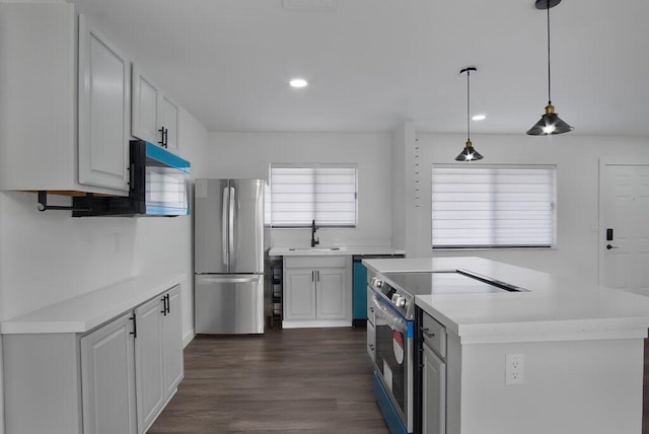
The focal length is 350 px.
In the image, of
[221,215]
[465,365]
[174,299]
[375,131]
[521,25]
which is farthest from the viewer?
[375,131]

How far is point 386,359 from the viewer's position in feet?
7.06

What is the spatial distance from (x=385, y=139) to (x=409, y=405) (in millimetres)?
3590

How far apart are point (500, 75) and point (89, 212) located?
3035 mm

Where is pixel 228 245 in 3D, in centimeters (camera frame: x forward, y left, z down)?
(380, 104, 31)

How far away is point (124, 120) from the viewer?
6.18 ft

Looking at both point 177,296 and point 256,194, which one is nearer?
point 177,296

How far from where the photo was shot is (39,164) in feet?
4.78

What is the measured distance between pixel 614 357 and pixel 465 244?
3540 mm

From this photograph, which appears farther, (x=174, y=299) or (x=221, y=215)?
(x=221, y=215)

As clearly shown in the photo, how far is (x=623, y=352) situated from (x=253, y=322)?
3.19 meters

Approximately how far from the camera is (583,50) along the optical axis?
236 cm

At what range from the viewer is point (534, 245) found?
15.8 feet

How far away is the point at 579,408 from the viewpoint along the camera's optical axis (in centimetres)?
132

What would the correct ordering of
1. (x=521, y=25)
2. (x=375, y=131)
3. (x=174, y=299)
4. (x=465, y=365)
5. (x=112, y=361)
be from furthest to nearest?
(x=375, y=131)
(x=174, y=299)
(x=521, y=25)
(x=112, y=361)
(x=465, y=365)

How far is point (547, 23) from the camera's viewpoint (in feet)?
6.64

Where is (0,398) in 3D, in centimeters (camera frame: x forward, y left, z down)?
(142, 132, 74)

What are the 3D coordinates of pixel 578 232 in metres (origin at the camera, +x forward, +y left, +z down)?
(4.80, -3.49, 0.22)

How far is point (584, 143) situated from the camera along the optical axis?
4824mm

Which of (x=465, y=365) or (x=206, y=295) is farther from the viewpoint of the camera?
(x=206, y=295)

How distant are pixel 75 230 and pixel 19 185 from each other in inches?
21.8

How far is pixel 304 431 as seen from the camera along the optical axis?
2.16 m

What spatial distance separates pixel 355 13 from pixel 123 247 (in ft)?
7.06
